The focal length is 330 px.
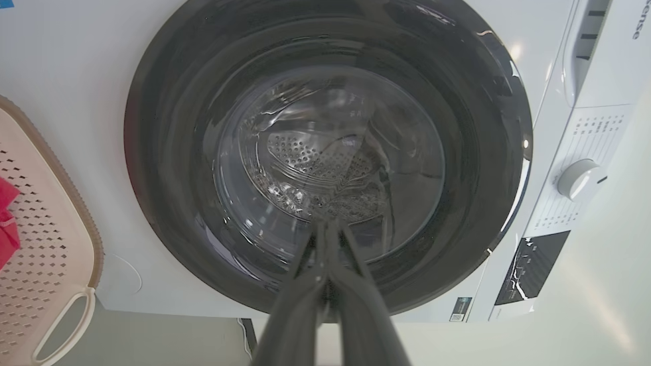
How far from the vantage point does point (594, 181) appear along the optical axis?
0.47 meters

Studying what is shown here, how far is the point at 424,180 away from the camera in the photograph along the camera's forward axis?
46.1cm

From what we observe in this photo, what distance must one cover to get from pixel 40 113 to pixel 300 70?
0.38 m

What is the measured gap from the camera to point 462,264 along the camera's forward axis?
0.48 meters

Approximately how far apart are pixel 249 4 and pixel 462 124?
0.928 feet

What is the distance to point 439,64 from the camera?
37.7 cm

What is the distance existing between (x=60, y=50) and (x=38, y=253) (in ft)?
0.97

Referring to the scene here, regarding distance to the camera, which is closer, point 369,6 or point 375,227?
point 369,6

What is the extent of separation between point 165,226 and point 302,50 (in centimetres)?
31.5

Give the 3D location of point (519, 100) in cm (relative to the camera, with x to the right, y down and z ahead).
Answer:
(24.5, -10.4, 40.9)

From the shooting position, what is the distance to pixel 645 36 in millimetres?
397

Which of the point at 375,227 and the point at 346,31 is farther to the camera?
the point at 375,227

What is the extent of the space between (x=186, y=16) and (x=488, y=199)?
0.44 metres

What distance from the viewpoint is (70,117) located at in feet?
1.52

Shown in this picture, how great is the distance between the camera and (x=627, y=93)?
0.43 metres

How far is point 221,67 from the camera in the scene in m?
0.40

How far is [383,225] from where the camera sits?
0.52 meters

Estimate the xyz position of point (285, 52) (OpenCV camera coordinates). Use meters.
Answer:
(-0.047, -0.155, 0.399)

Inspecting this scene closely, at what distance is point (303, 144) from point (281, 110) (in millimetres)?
60

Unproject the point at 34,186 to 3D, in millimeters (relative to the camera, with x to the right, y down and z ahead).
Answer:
(-393, 5, 438)
